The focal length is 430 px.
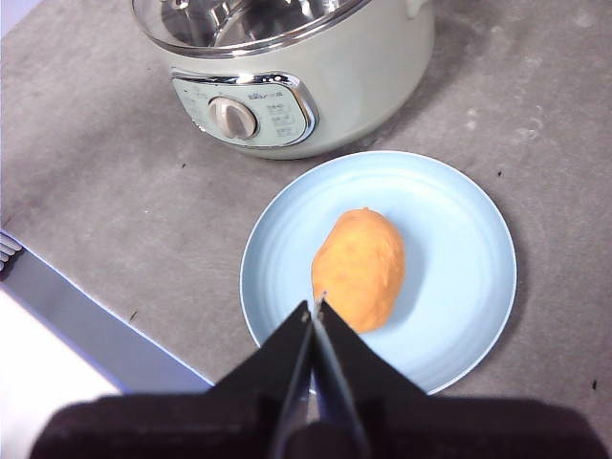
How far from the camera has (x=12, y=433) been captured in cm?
37.4

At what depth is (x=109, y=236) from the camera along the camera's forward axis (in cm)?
43.5

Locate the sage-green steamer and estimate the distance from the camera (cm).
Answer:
[363,87], 33.8 cm

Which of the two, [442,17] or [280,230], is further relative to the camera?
[442,17]

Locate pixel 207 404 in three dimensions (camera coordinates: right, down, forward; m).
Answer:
(-0.014, 0.023, 0.056)

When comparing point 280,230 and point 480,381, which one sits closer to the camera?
point 480,381

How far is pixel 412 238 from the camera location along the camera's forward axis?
13.46 inches

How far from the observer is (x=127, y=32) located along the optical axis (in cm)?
61.1

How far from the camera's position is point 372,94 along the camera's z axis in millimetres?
348

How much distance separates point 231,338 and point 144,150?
25.2 centimetres

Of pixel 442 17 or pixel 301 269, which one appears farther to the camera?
pixel 442 17

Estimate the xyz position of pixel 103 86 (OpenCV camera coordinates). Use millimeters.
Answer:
(-272, -184, 561)

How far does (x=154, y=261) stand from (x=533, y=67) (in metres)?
0.393

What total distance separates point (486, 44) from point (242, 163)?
0.876 ft

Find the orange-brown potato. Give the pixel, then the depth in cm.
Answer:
(360, 267), 28.7 cm

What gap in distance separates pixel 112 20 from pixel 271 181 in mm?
427

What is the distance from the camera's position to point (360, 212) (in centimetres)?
31.8

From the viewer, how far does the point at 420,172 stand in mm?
356

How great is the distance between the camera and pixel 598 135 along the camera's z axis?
13.70 inches

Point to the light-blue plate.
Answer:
[460,240]
